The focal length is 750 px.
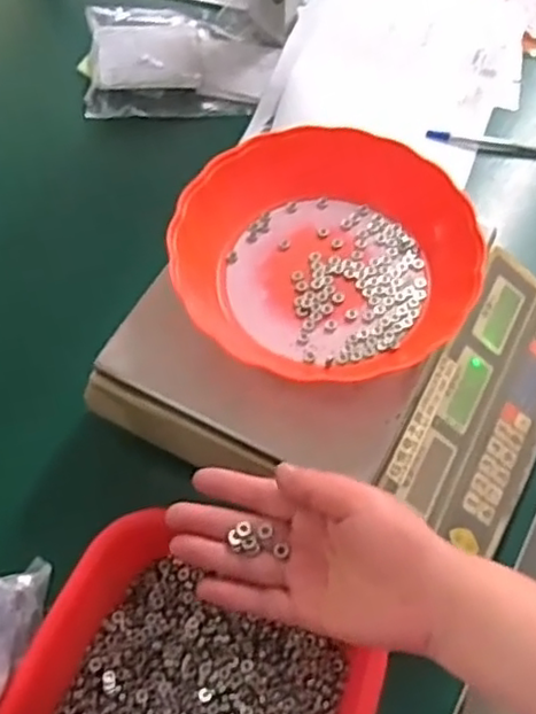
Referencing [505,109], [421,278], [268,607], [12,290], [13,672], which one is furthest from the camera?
[505,109]

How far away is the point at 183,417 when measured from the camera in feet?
1.72

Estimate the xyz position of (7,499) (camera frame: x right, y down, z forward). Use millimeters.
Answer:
(-233, 128, 693)

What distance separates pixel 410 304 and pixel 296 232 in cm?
10.3

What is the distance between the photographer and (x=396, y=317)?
0.53m

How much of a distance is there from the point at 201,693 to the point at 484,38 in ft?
2.30

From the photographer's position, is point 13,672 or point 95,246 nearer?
point 13,672

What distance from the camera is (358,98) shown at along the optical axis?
79.4 cm

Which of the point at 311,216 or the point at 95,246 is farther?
the point at 95,246

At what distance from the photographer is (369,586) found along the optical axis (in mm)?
372

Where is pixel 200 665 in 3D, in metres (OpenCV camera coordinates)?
(-0.046, 0.212, 0.522)

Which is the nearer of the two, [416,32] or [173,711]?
[173,711]

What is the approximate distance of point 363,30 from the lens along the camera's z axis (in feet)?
2.67

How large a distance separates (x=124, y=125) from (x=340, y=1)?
0.28 m

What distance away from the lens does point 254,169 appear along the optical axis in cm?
55.3

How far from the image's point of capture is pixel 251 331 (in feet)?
1.74

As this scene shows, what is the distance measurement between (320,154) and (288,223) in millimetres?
56

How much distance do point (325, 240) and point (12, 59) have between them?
484 millimetres

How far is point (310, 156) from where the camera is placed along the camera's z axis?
0.56 meters

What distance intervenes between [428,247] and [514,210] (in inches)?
12.96

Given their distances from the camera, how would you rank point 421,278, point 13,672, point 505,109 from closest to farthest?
point 13,672 < point 421,278 < point 505,109

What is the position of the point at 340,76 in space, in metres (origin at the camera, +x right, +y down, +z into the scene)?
(0.078, -0.302, 0.800)

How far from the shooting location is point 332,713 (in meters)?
0.50
